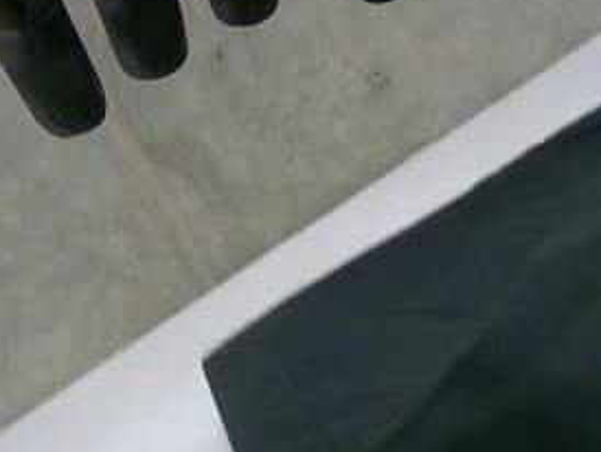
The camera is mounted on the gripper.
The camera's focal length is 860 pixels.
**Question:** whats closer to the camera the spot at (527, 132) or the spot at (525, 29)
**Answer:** the spot at (527, 132)

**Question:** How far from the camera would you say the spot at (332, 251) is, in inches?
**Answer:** approximately 25.1 inches

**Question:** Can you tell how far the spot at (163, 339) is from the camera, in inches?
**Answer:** approximately 25.1 inches

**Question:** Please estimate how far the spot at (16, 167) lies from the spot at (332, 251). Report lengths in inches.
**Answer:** approximately 9.0 inches

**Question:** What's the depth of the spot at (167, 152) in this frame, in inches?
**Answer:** approximately 26.7 inches

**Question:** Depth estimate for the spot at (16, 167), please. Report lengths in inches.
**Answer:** approximately 25.1 inches

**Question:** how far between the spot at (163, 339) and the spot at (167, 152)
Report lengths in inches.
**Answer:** approximately 5.6 inches

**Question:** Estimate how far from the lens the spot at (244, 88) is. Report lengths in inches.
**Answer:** approximately 27.6 inches

